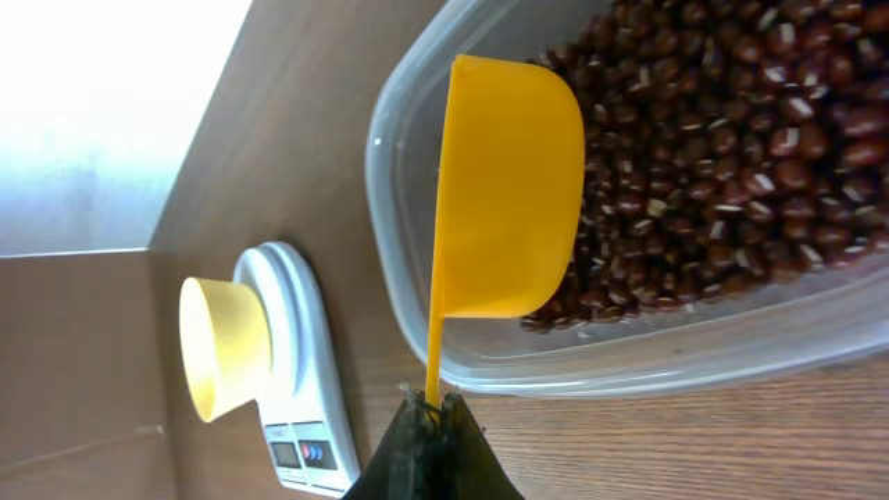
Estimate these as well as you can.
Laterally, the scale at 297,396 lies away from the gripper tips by 0.119 meters left.
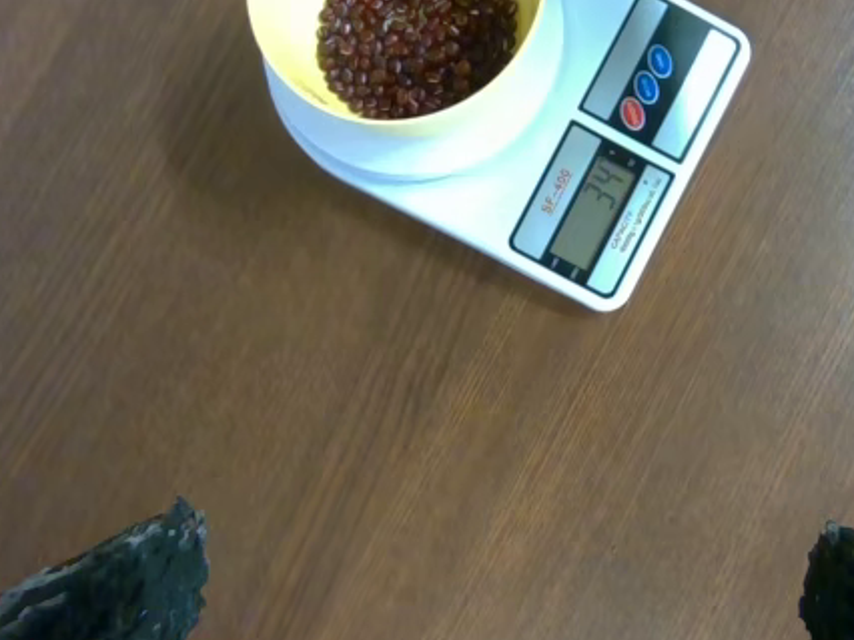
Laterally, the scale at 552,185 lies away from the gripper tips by 0.017 meters right.
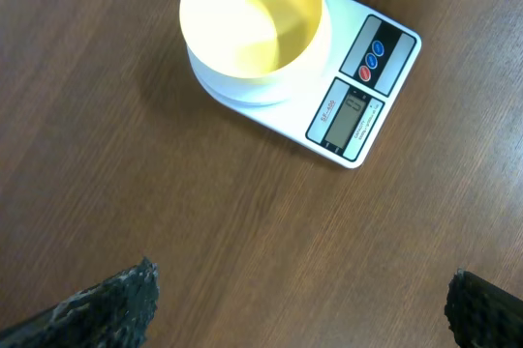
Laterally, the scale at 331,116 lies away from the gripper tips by 0.023 meters right.
